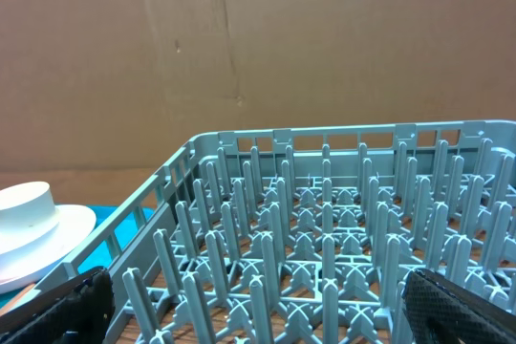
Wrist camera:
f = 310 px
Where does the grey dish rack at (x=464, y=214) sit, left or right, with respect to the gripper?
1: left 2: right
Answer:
2
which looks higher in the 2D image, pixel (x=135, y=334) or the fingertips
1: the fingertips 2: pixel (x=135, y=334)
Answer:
1
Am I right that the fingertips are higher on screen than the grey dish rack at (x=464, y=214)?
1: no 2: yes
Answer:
1
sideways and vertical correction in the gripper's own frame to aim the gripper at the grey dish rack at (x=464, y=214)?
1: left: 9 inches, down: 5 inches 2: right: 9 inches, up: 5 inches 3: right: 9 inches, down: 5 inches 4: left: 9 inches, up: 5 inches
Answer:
3
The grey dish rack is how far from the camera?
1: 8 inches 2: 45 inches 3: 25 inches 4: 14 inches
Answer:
4
